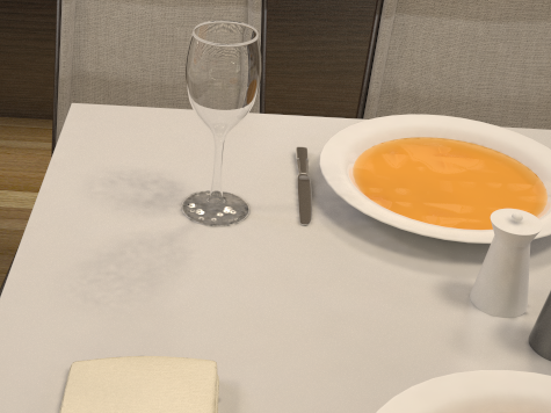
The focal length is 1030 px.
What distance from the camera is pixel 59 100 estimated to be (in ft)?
6.08

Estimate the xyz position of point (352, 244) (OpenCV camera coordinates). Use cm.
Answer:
(9, 4, 121)

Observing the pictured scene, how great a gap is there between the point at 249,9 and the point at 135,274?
804 millimetres

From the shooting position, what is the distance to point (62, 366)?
982mm

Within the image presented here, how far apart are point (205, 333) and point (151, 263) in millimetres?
134

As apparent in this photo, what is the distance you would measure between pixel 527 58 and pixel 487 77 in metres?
0.07

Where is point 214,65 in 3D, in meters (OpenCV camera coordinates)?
(-0.07, -0.15, 1.11)

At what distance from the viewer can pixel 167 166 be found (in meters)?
1.33

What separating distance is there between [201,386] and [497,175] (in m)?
0.57

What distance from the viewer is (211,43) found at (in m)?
1.11

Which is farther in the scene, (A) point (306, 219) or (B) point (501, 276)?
(A) point (306, 219)

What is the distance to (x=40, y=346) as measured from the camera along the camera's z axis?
100 centimetres

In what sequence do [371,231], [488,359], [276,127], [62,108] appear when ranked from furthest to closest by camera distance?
[62,108]
[276,127]
[371,231]
[488,359]

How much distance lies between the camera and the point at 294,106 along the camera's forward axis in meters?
3.07

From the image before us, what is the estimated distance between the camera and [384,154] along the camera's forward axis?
1.37 m

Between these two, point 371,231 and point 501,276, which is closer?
point 501,276

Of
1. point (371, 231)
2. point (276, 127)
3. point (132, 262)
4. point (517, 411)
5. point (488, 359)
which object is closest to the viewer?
point (517, 411)

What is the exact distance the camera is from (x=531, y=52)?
6.07ft

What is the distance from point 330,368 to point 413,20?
3.14 feet

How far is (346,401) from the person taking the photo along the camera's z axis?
0.98 m

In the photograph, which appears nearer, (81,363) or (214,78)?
(81,363)

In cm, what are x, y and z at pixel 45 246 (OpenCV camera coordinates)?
(-26, 5, 115)

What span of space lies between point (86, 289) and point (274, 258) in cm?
22
